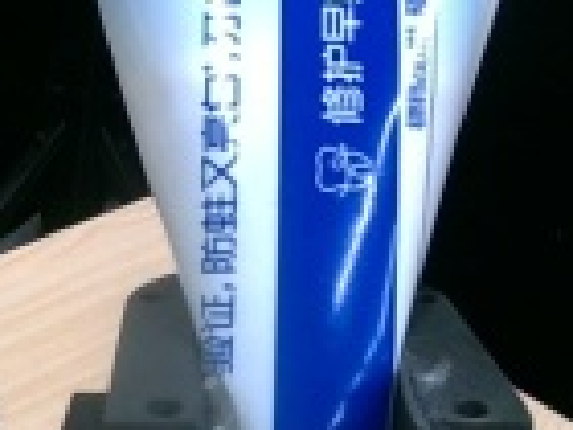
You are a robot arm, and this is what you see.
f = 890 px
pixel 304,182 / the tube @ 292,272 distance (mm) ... 9
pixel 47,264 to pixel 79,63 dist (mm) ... 991
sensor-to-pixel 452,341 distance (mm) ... 93
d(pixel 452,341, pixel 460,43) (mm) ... 30
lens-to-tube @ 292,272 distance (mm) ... 86
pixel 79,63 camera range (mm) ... 1430
